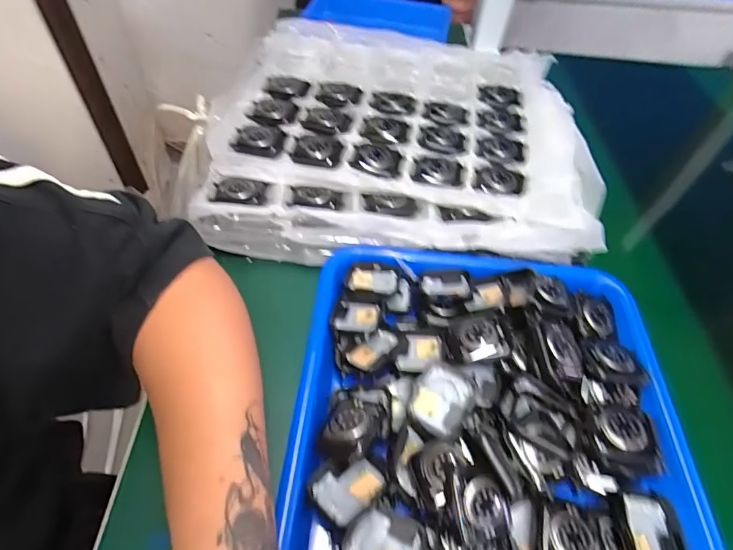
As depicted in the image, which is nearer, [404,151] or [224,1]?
[404,151]

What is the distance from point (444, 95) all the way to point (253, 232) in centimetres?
26.6

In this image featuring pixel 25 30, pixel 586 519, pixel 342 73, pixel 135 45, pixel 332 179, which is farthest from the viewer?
pixel 135 45

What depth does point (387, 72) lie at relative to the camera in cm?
52.2

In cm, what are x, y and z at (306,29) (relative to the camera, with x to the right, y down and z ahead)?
(-7.4, -30.4, 54.9)

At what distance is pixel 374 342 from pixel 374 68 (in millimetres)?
362

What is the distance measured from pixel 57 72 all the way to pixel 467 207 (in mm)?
1115

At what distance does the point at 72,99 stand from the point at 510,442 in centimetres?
124.6

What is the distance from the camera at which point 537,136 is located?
430 millimetres

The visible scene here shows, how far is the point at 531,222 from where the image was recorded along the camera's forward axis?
1.163 feet

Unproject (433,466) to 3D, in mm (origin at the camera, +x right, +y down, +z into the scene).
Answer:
(39, 114, 258)

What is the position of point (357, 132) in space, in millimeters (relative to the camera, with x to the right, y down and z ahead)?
(-9, -135, 420)

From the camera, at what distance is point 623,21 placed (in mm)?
1163

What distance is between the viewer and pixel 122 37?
1.243 meters

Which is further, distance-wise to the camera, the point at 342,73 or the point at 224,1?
the point at 224,1

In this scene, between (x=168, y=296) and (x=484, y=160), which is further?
(x=484, y=160)

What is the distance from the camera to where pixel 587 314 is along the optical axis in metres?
0.336

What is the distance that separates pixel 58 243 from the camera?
228mm

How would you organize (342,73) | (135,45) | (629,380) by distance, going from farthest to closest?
(135,45)
(342,73)
(629,380)

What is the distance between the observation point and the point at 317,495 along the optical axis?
10.11 inches

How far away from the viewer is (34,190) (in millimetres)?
238

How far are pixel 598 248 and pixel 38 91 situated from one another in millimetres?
1222

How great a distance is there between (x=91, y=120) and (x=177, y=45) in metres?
0.328
